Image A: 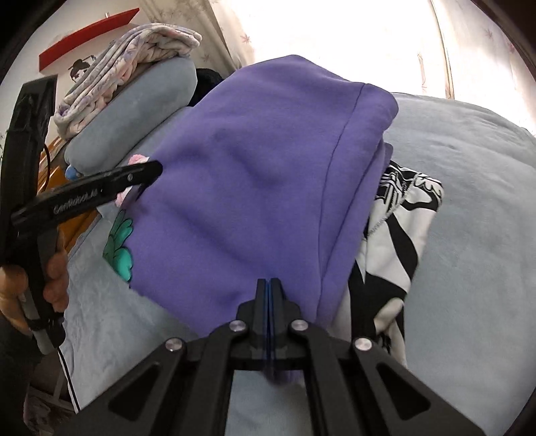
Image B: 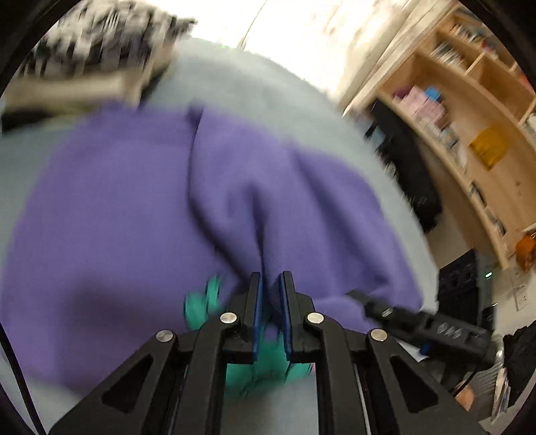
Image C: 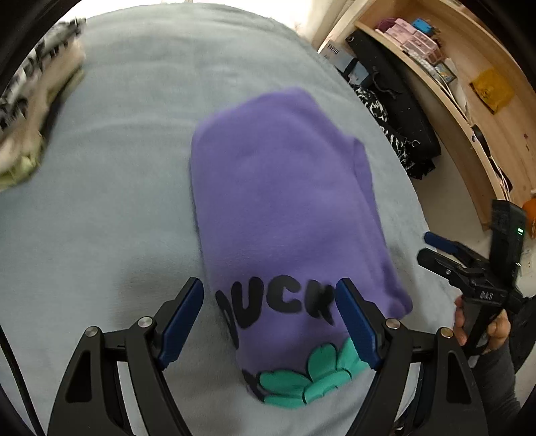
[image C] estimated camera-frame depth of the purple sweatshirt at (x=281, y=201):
0.15 m
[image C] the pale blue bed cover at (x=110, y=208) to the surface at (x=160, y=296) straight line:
0.09 m
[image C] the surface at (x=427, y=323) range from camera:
0.30 m
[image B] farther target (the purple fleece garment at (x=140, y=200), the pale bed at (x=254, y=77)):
the pale bed
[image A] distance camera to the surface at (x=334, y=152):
0.13 m
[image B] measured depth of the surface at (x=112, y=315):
0.08 m
